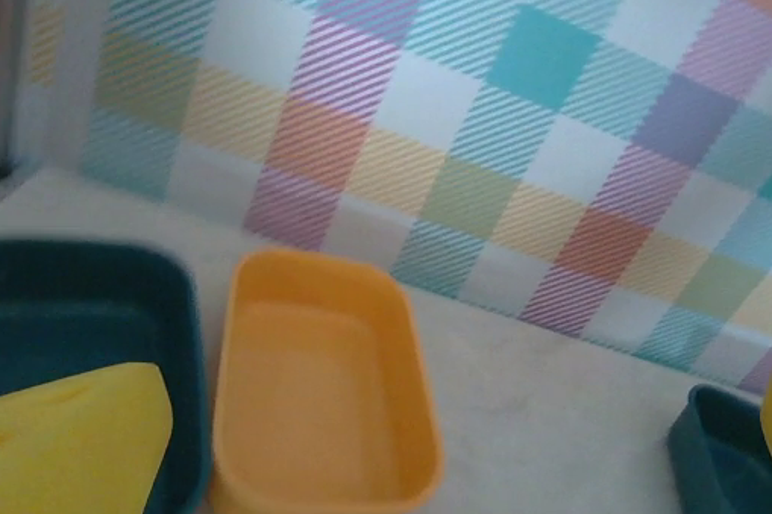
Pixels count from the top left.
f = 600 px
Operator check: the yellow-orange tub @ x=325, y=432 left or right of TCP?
left
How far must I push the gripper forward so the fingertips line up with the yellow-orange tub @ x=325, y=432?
271 mm
